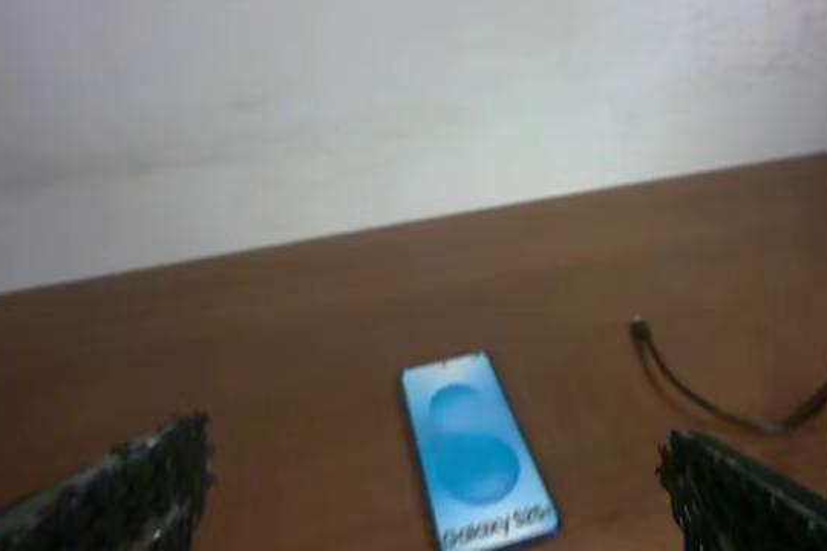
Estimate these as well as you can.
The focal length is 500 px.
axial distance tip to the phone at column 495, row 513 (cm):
14.3
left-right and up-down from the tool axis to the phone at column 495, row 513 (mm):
right by 31 and down by 199
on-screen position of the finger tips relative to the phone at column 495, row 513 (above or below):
above
